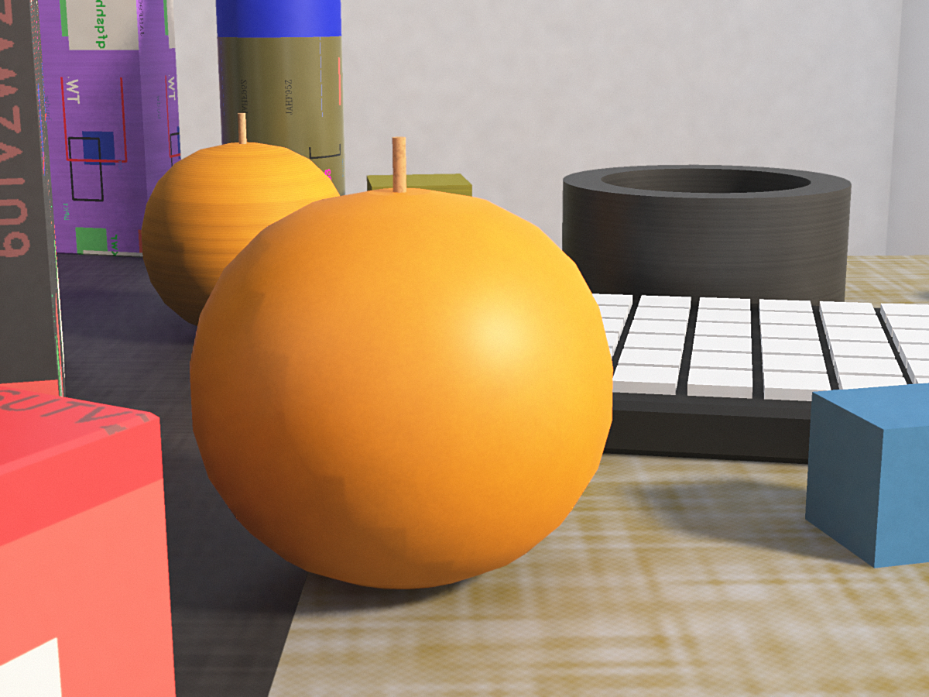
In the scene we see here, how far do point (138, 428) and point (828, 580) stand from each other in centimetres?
15.3

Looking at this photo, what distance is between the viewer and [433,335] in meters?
0.235

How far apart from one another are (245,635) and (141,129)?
0.413 metres

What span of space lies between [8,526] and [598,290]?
0.349 metres

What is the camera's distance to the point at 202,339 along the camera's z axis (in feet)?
0.842

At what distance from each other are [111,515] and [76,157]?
1.606 ft

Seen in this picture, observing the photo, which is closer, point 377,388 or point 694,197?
point 377,388

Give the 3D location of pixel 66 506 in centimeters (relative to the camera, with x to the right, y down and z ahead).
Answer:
(-4.8, 1.9, 16.8)

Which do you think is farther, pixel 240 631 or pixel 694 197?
pixel 694 197

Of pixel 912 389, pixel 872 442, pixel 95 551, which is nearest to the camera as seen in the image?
pixel 95 551

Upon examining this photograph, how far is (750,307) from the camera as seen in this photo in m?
0.458

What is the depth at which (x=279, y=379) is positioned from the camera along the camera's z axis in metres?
0.238

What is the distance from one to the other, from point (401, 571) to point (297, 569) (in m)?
0.039

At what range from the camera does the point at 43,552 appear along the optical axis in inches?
6.52

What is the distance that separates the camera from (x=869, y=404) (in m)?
0.292

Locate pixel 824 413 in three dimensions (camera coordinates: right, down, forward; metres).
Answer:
(0.076, 0.014, 0.297)

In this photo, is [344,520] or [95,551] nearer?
[95,551]

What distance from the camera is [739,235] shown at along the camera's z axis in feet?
1.534

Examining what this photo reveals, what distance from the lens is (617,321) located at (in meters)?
0.425

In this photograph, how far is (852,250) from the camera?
395.8 centimetres

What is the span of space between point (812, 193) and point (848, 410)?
201mm

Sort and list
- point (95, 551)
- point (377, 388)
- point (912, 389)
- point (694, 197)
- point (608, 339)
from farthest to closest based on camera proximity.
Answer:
1. point (694, 197)
2. point (608, 339)
3. point (912, 389)
4. point (377, 388)
5. point (95, 551)

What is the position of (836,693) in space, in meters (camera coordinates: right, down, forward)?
(0.061, 0.056, 0.230)
